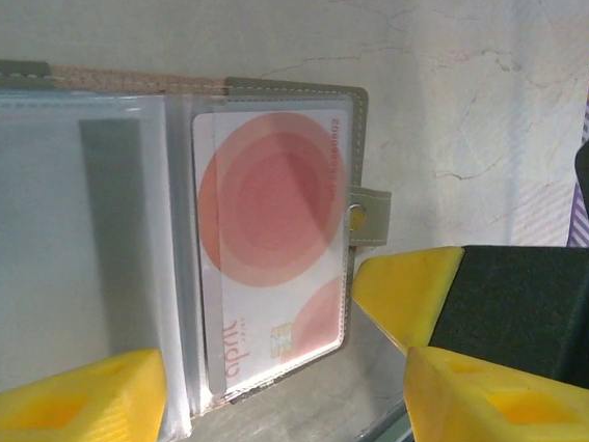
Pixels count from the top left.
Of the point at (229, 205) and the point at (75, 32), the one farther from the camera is the point at (229, 205).
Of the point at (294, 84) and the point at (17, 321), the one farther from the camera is the point at (294, 84).
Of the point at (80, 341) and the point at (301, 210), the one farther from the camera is the point at (301, 210).
